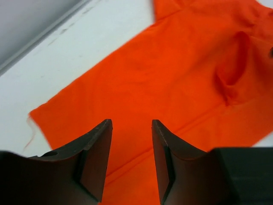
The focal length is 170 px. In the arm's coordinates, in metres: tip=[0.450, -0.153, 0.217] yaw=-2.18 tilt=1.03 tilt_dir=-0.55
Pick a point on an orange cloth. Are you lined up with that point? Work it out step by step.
Orange cloth: at (178, 77)
Going straight down, the gripper lands at: (145, 126)
Gap right in the picture ≈ 0.074 m
Gap up in the picture ≈ 0.104 m
Picture right, in the arm's axes = (cos(yaw), sin(yaw)) = (cos(-2.18), sin(-2.18)) = (-0.572, -0.820)
Picture up, in the arm's axes = (-sin(yaw), cos(yaw)) = (0.820, -0.572)
Move = gap right × picture right + gap up × picture up = 0.074 × (-0.572, -0.820) + 0.104 × (0.820, -0.572) = (0.043, -0.120) m
New position = tip + move = (0.450, -0.153) + (0.043, -0.120) = (0.493, -0.273) m
Length of the move = √(0.043² + (-0.120)²) = 0.127 m
Lined up (within 0.02 m)? 0.127 ≥ 0.02, so no
